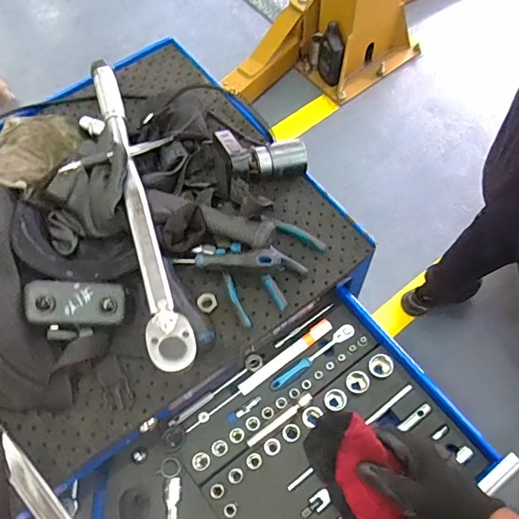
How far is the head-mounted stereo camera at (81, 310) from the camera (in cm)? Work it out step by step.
Opposite edges: (24, 308), (125, 314)
Real size ≈ 10.7 cm
Size in the image = √((125 − 24)² + (314 − 308)²) = 101 px
Focal length ≈ 450 px
Depth = focal length × real size / size in the image = 450 × 10.7 / 101 = 47.7 cm
